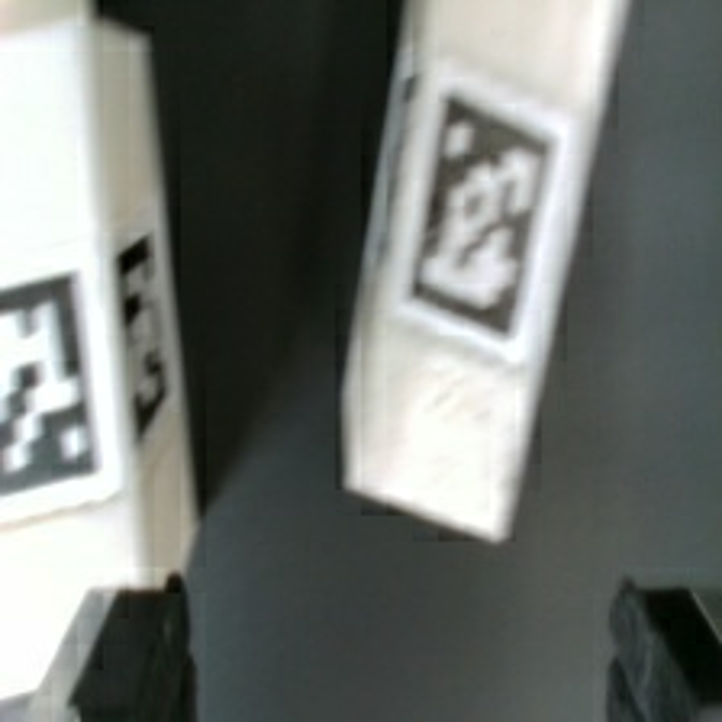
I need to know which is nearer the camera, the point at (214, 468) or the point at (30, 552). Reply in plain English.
The point at (30, 552) is nearer the lens.

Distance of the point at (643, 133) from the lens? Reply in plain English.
Approximately 0.115m.

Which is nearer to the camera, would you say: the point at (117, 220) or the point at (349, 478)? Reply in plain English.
The nearer one is the point at (117, 220).

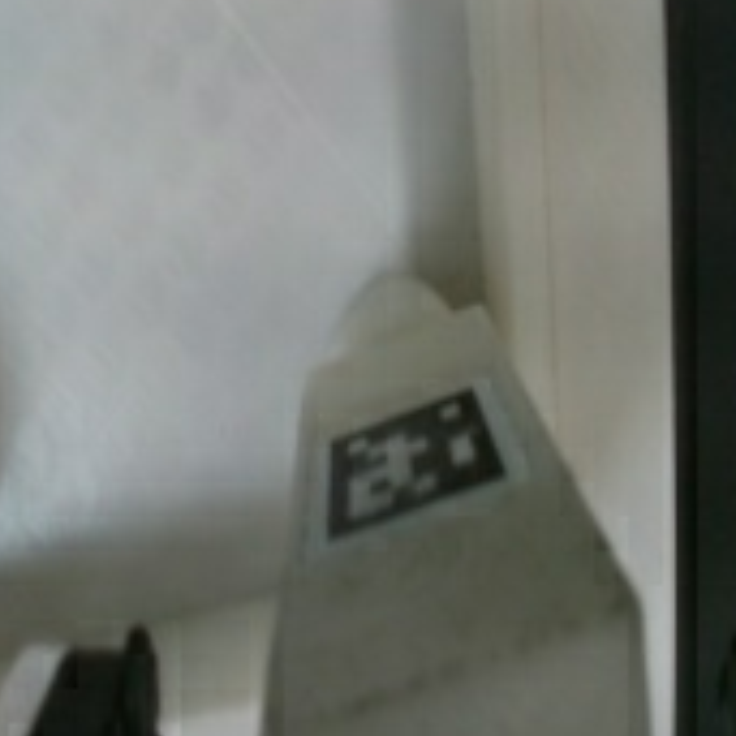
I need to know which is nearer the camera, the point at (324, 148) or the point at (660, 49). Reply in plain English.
The point at (660, 49) is nearer the lens.

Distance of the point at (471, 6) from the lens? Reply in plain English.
Approximately 0.129m.

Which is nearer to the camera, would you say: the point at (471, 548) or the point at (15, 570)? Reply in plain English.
The nearer one is the point at (471, 548).

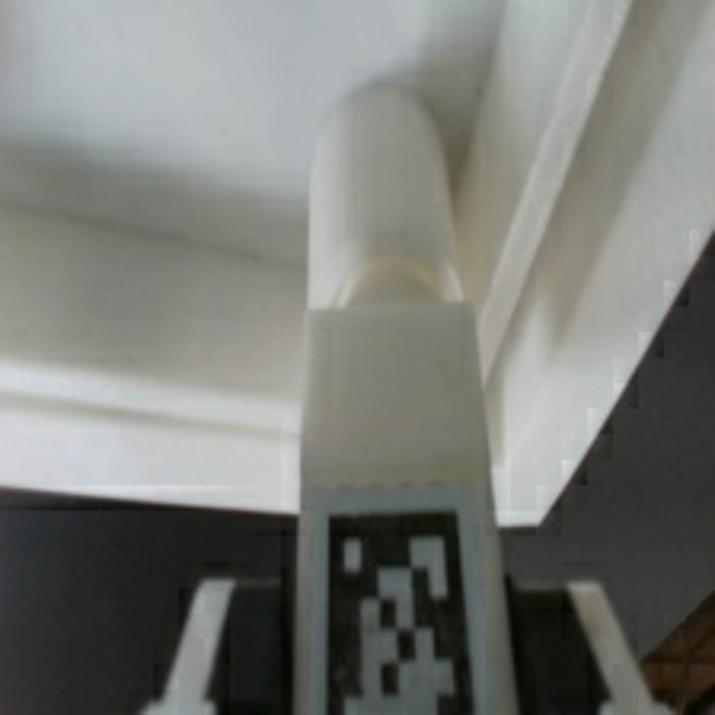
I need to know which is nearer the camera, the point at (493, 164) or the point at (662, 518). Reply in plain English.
The point at (493, 164) is nearer the lens.

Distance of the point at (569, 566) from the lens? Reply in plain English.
Approximately 0.225m.

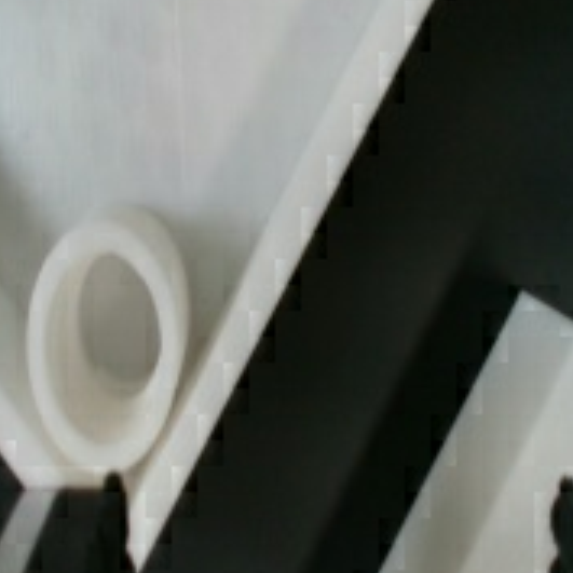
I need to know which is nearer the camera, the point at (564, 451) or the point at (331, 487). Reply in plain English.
The point at (564, 451) is nearer the lens.

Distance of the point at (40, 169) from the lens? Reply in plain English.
Approximately 0.139m.

